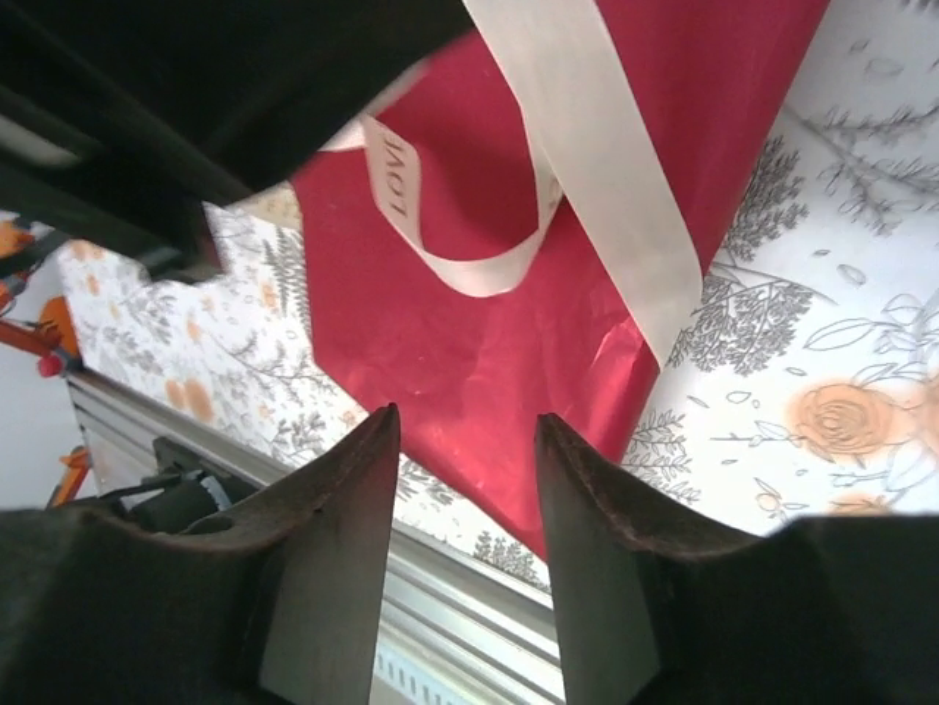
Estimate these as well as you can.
If we want the gripper farther from the ribbon at (616, 191), do we nudge it right or left? -> left
If the gripper were moved 14 cm forward, would its fingertips stop short of the paper at (499, 338)? Return a boolean. -> false
Which 3D move takes the paper at (499, 338) to the ribbon at (616, 191), stated as camera left/right, up/down and forward/back distances? Answer in cm. -> right: 3 cm, then up: 4 cm, then back: 7 cm
